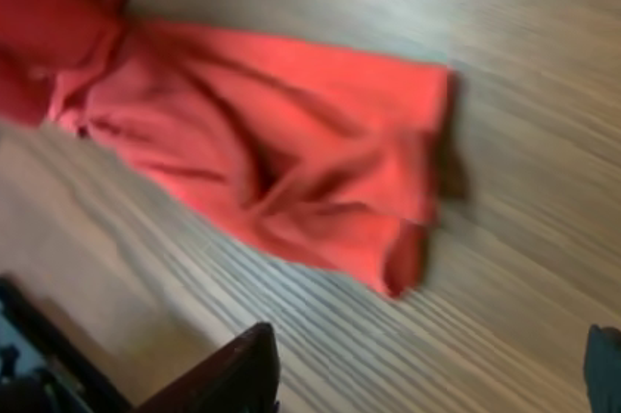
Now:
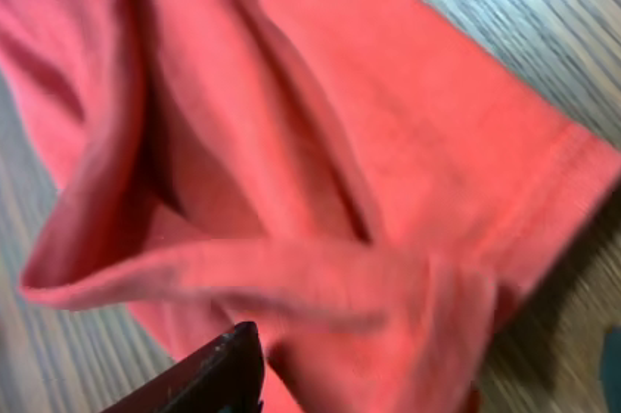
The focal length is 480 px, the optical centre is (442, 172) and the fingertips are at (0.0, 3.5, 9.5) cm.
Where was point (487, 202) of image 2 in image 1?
[407, 110]
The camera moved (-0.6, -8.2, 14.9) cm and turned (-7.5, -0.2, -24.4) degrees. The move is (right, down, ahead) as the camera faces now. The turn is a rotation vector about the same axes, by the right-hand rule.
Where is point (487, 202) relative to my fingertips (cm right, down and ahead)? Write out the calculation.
Match in image 1: (407, 110)
Lens distortion: small
With the camera's turn undone = (407, 110) rotated by (7.5, 0.2, 24.4) degrees = (451, 38)
Parallax in y = 38 − 202 = -164 px
Pixels from centre = 38 − 172 = -134 px
Depth = (focal length × move down − pixels from centre × move ahead) / parallax = (480 × (-8.2) − (-134) × 14.9) / (-164) = (-3936 − (-1996.6)) / (-164) = -1939.4 / (-164) = 11.8 cm
Right of the camera = (x − centre x) × depth / focal length = (487 − 442) × 11.8 / 480 = 1.1 cm
Down from the camera = (y − centre y) × depth / focal length = (202 − 172) × 11.8 / 480 = 0.7 cm
Offset = (right, down, depth) − fingertips = (1.1, 0.7, 11.8) − (0.0, 3.5, 9.5) = (1.1, -2.8, 2.3) cm
Between the fingers? no
